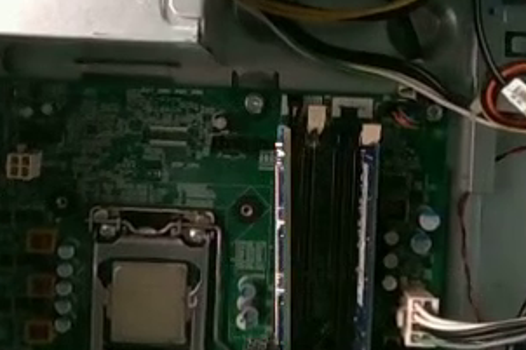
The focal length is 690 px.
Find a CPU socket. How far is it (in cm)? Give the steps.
Pixel: (159, 260)
Endpoints: (93, 291), (216, 291)
Size in the image = 216 - 93 = 123 px
True size: about 4.9 cm
Depth = focal length * true size / size in the image = 690 * 4.9 / 123 = 27.5 cm
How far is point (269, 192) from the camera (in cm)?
28.0
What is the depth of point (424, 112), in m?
0.278
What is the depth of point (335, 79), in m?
0.284
